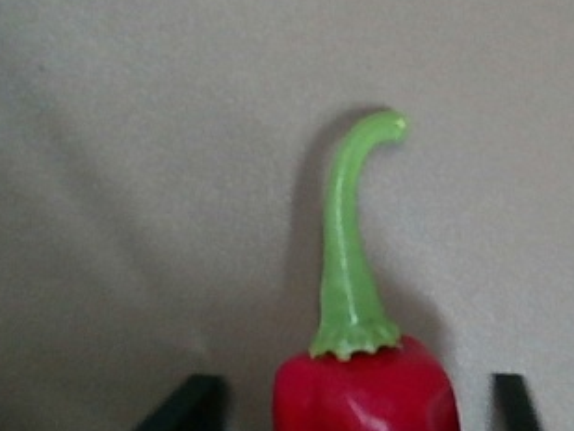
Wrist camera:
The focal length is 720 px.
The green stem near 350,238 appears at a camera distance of fourteen centimetres.
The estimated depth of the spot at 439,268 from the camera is sixteen centimetres.
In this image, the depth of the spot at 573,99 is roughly sixteen centimetres.
